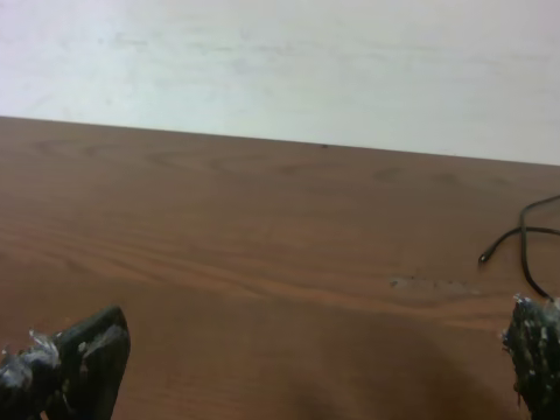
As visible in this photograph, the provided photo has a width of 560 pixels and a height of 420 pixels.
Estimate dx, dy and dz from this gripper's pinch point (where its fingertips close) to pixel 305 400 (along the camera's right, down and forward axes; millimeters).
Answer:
(10, 94, 159)

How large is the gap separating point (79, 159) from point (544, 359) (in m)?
0.62

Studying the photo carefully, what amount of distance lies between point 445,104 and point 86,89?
0.59 metres

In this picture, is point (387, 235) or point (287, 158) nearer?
point (387, 235)

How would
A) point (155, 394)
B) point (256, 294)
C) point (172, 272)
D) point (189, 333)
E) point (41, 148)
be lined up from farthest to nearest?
point (41, 148), point (172, 272), point (256, 294), point (189, 333), point (155, 394)

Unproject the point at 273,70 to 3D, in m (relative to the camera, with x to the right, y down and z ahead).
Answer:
(-0.009, -0.212, 0.577)

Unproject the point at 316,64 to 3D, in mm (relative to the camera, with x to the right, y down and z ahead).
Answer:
(55, -215, 557)

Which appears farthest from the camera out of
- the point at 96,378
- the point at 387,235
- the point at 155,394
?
the point at 387,235

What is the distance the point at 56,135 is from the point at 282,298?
1.734 feet

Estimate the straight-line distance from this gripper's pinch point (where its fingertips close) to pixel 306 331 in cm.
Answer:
21.6

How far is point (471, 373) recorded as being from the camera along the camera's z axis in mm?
262

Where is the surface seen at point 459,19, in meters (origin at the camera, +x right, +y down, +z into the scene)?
(0.239, -0.254, 0.482)

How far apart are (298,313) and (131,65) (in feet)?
1.69

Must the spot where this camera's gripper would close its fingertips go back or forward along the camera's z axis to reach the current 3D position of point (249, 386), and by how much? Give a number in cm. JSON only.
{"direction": "forward", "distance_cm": 16.9}

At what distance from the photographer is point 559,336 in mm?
75

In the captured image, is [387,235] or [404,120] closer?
[387,235]

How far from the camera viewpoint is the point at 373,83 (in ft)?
1.80

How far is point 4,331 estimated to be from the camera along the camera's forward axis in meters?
0.31

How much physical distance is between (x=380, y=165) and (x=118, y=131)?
448mm

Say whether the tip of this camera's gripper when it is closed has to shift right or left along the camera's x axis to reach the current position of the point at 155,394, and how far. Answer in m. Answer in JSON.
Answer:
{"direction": "left", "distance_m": 0.091}

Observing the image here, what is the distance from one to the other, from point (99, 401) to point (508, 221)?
45.6cm

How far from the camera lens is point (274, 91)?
59.3 centimetres

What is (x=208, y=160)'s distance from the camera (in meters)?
0.57

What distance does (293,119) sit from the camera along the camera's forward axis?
60.9 cm

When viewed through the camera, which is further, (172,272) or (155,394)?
(172,272)

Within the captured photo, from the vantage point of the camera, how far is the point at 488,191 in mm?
480

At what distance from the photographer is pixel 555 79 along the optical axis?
1.601ft
